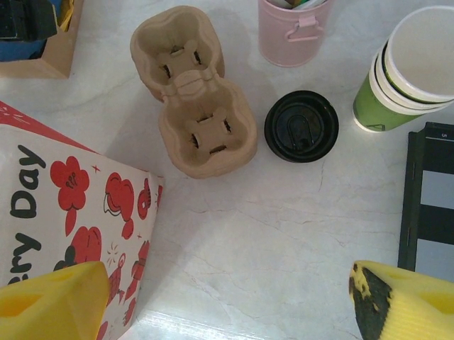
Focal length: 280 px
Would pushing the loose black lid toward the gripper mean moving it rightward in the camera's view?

no

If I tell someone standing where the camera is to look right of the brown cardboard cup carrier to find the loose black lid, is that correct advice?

yes

